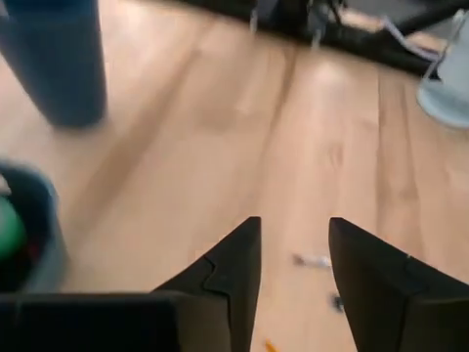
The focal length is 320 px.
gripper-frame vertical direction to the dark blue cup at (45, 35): up
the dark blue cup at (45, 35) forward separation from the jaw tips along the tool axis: 0.16 meters
